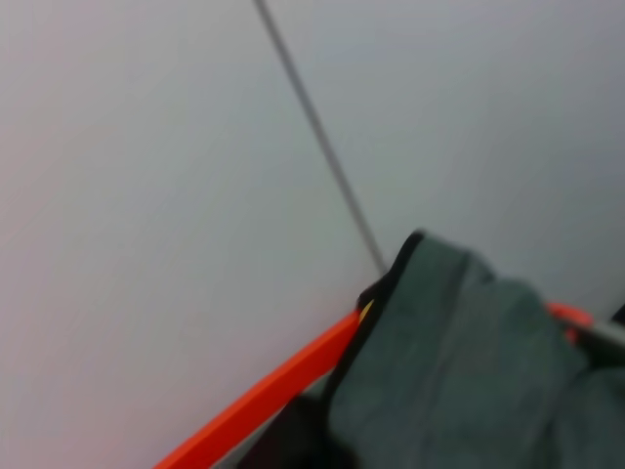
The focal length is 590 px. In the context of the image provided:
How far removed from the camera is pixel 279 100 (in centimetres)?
31.4

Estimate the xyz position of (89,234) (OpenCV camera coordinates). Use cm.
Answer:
(-10.0, -0.1, 27.8)

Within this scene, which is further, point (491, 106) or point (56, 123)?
point (491, 106)

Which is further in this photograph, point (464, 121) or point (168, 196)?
point (464, 121)

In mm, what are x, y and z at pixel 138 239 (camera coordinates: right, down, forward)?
(-81, 1, 289)

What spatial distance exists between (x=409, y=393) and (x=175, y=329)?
0.129 metres

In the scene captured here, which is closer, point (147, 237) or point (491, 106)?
point (147, 237)

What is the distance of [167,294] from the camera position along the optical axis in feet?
0.987

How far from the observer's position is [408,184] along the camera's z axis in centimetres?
36.6

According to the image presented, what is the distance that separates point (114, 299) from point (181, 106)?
0.098 meters

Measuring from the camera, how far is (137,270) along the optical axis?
29.1 cm

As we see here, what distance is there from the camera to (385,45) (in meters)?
0.341

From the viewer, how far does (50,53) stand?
258mm

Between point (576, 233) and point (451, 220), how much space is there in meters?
0.129

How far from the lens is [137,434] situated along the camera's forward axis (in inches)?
12.03

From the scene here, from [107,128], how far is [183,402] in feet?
0.477

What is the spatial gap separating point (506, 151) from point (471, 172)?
1.31 inches

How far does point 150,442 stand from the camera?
0.311m

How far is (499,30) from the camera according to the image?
383 mm

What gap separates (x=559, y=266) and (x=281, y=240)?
239 mm

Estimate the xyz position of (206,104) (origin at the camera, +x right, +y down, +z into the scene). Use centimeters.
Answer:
(-4.9, -6.6, 29.5)
